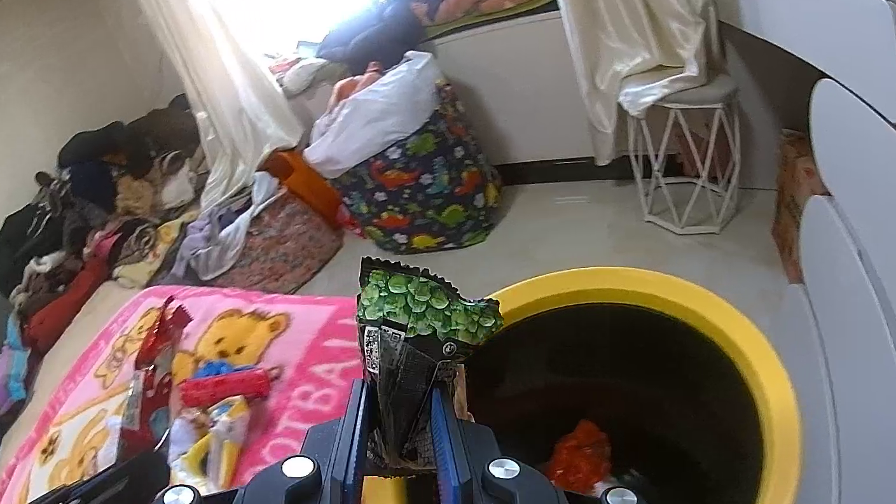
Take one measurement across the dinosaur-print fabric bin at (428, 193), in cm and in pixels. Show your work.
True span ≈ 49.9 cm
Opposite edges: (373, 241), (478, 145)
Span in the image = sqrt((478 - 373)^2 + (241 - 145)^2) = 142 px
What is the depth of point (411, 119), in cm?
102.5
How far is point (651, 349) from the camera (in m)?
0.259
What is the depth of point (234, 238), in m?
1.327
